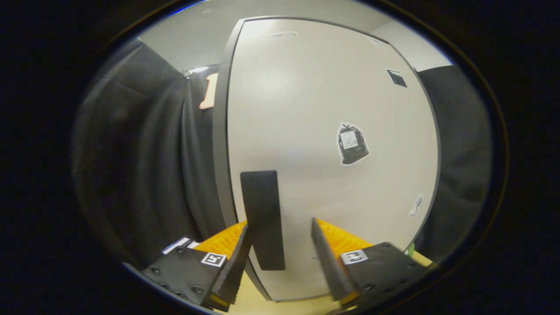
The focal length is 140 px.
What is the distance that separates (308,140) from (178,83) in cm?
99.7

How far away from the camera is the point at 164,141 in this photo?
55.9cm

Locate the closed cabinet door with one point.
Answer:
(332,109)

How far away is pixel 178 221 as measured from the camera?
569 millimetres

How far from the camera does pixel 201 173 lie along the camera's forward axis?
2.233 ft

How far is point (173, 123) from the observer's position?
2.016 feet

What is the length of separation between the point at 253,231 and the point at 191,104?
0.916m

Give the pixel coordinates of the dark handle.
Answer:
(261, 218)

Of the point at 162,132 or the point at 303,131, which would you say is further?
the point at 162,132

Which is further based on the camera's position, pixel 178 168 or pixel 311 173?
pixel 178 168

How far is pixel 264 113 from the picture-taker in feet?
0.444

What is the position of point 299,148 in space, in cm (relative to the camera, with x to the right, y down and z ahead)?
(1.5, -1.7, 14.0)

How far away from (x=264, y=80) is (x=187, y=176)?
76.2cm

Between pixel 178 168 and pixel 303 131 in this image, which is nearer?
pixel 303 131

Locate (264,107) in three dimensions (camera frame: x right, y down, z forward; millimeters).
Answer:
(-20, -65, 135)

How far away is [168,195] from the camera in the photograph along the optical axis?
0.548 m

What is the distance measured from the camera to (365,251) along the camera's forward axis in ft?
0.206

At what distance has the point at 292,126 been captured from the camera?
13.8cm

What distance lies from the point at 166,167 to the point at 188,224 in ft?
1.296
